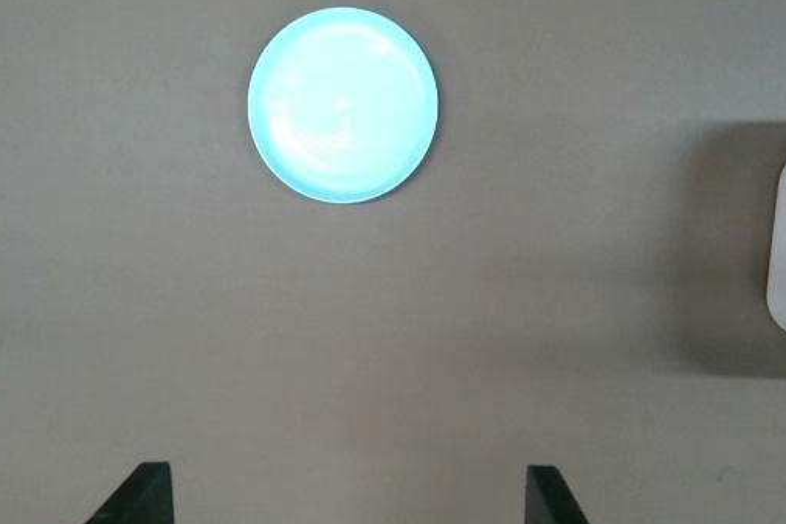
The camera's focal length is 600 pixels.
3 inches: is the blue plate located at column 341, row 98 wider than that?
yes
